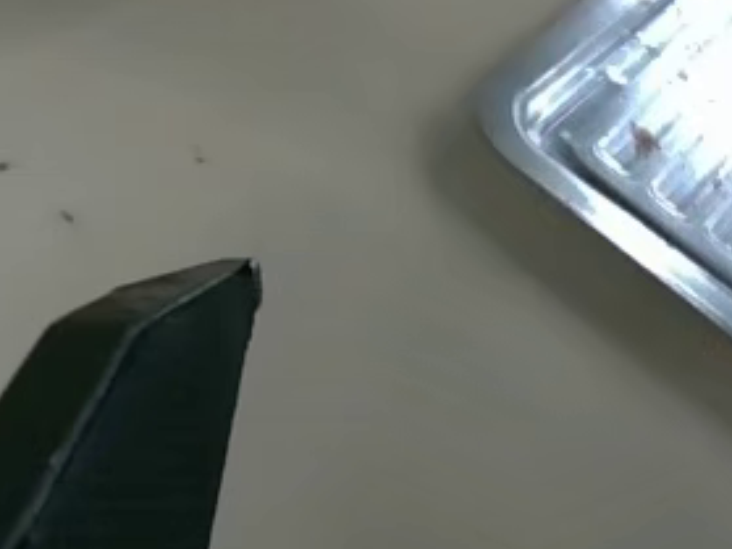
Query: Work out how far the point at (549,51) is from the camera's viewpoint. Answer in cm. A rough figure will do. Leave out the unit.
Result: 19
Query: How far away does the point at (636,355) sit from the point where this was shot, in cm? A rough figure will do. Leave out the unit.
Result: 16
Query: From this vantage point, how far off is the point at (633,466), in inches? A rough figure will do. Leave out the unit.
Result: 6
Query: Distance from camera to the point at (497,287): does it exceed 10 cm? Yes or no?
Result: Yes.
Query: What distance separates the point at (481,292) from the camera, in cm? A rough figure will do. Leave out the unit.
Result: 16
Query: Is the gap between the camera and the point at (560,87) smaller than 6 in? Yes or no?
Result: No.
